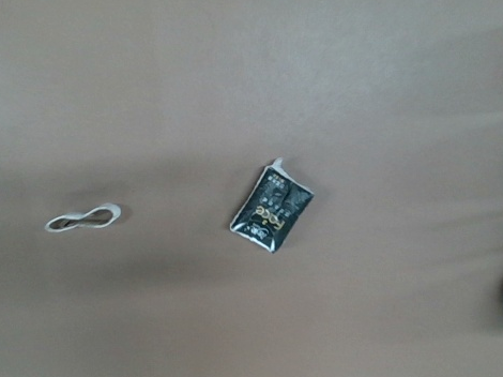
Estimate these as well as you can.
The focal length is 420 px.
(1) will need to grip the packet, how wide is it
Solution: 5.3 centimeters
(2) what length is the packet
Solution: 7.4 centimeters
